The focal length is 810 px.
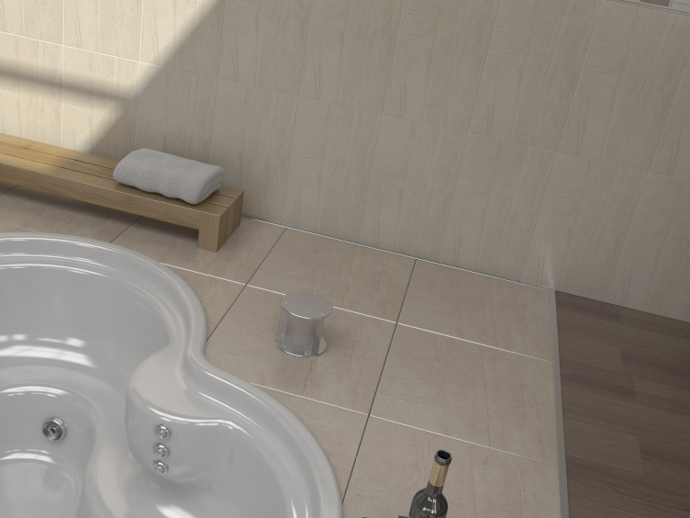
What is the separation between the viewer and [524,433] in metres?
2.17

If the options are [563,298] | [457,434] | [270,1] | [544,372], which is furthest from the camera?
[563,298]

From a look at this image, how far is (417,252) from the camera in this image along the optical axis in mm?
3013

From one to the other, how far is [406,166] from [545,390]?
3.11ft

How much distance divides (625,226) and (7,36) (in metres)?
2.34

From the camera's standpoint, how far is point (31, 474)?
2.60 m

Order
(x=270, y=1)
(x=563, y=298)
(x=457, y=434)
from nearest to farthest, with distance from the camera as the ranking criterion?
(x=457, y=434) → (x=270, y=1) → (x=563, y=298)

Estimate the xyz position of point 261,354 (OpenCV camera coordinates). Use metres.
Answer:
(-0.23, 0.27, 2.29)

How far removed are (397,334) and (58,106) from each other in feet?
5.24

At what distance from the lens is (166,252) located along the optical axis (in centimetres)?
273

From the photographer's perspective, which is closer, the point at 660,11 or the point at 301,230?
the point at 660,11

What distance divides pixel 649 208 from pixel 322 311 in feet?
4.04

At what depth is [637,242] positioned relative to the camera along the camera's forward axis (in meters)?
2.83

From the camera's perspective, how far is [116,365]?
8.87 ft

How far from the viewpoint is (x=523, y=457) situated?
2.08 m

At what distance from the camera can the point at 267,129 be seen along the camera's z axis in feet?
9.63

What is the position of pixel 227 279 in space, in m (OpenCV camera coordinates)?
(-0.38, 0.07, 2.64)

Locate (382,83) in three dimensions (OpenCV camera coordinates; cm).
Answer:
(13, -60, 278)

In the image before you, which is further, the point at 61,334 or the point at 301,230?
the point at 301,230

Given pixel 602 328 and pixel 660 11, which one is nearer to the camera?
pixel 660 11

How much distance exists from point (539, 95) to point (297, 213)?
38.1 inches

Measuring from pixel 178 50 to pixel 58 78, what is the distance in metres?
0.51

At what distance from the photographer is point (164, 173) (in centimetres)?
277
